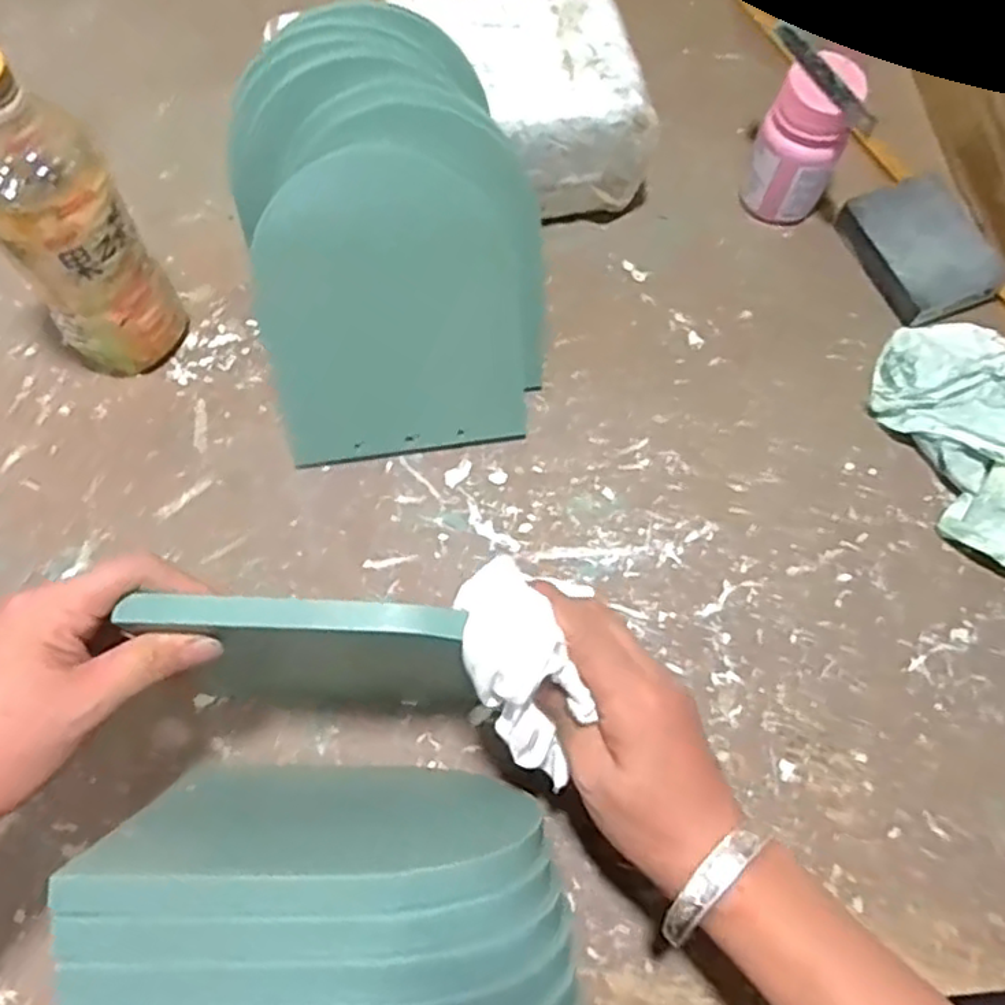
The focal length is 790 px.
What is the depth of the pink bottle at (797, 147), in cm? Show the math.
Edges: (838, 52), (763, 222)
Actual size ≈ 12.8 cm
Apparent size = √((838 - 763)² + (222 - 52)²) = 186 px
Distance = focal length × actual size / apparent size = 790 × 12.8 / 186 = 54.4 cm
